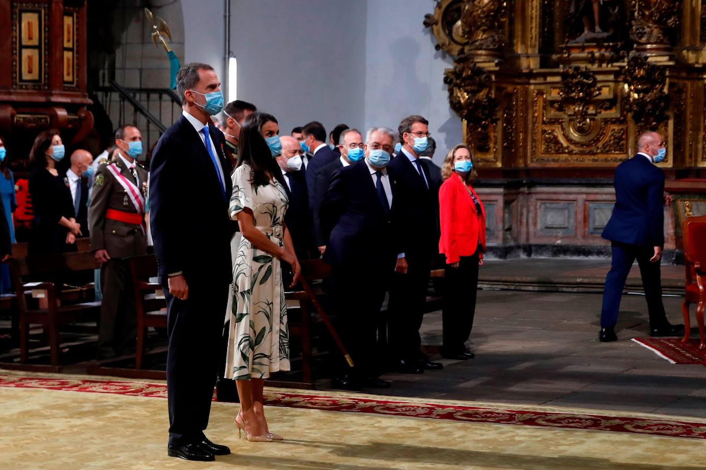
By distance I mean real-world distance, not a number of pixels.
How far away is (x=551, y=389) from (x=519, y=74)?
17.4 metres

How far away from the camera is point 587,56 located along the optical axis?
99.8ft

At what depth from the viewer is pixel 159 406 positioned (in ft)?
41.4

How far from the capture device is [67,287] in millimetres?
18405

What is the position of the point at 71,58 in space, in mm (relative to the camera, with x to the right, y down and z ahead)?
(-3069, -1930, 25875)

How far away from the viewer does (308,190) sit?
20.7 metres

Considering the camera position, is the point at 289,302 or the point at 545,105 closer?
the point at 289,302

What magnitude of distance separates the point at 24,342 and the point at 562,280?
10.2 metres

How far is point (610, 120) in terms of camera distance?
99.3 ft

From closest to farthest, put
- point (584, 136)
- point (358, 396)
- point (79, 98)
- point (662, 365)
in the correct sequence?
point (358, 396), point (662, 365), point (79, 98), point (584, 136)

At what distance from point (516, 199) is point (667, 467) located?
21058 millimetres

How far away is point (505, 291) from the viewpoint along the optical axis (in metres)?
25.1

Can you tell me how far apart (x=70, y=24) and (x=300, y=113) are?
22.8ft

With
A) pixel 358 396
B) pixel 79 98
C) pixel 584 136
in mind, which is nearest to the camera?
pixel 358 396

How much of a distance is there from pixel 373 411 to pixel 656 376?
9.59 feet

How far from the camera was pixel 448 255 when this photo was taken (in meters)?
15.8

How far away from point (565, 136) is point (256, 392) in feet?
66.2

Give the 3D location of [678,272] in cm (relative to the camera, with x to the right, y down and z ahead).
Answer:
(355, 41, 2586)

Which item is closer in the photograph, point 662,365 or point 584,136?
point 662,365

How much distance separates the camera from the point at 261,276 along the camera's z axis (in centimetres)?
1105

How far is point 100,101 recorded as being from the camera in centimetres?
2992

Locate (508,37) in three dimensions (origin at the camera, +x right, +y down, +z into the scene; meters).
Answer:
(2.05, -2.59, 31.13)
